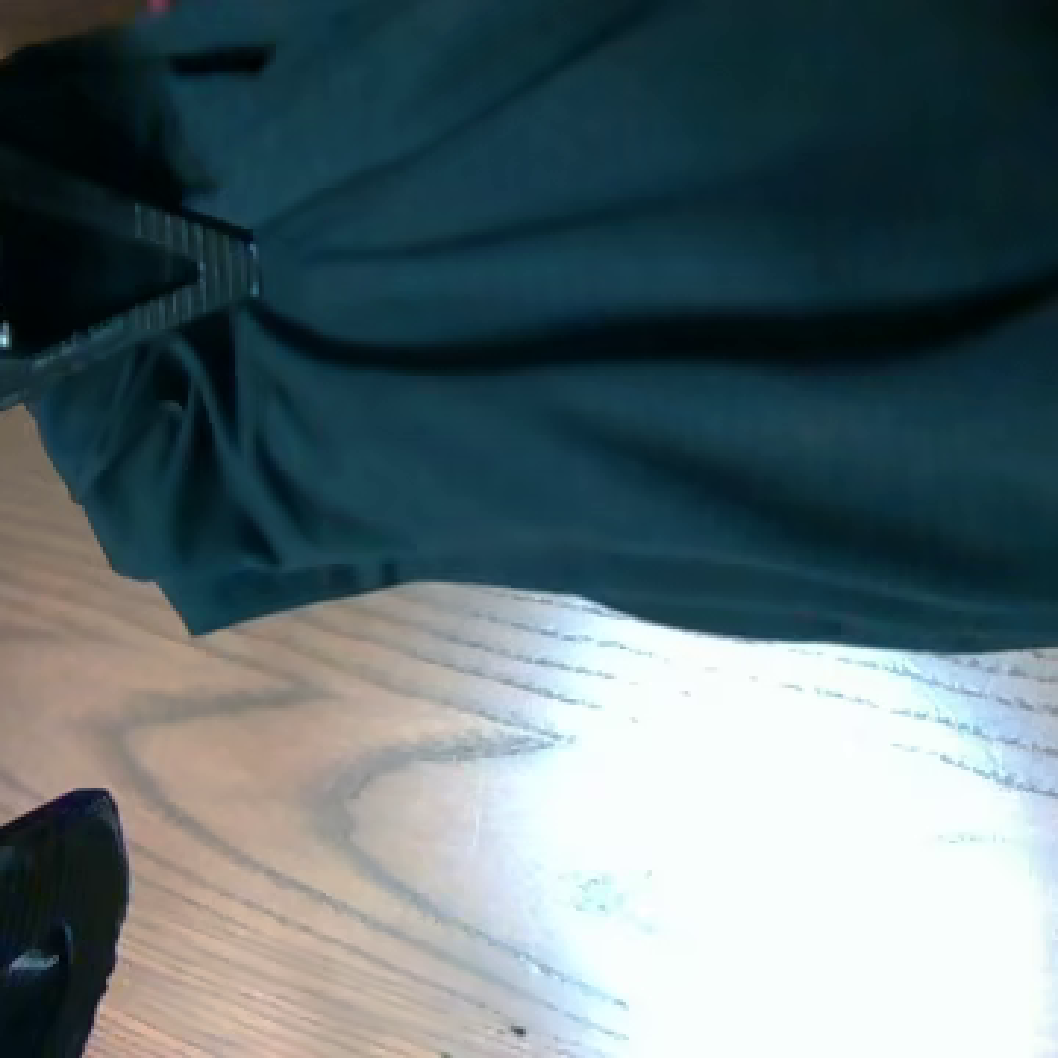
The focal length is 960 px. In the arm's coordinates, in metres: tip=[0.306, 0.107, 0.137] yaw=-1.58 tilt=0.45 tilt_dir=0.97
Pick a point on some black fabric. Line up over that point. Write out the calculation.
Black fabric: at (765, 336)
Where the gripper would land: (818, 575)
Gap right in the image: about -0.015 m
Gap up in the image: about 0.054 m
Image right, in the arm's axes = (cos(yaw), sin(yaw)) = (cos(-1.58), sin(-1.58)) = (-0.009, -1.000)
Image up, in the arm's axes = (-sin(yaw), cos(yaw)) = (1.000, -0.009)
Move = gap right * image right + gap up * image up = -0.015 * (-0.009, -1.000) + 0.054 * (1.000, -0.009) = (0.054, 0.015) m
Target = tip + move = (0.306, 0.107) + (0.054, 0.015) = (0.360, 0.122) m
Distance to move = sqrt(0.054^2 + 0.015^2) = 0.056 m
Lined up before the move (within 0.02 m)? 0.056 >= 0.02, so no
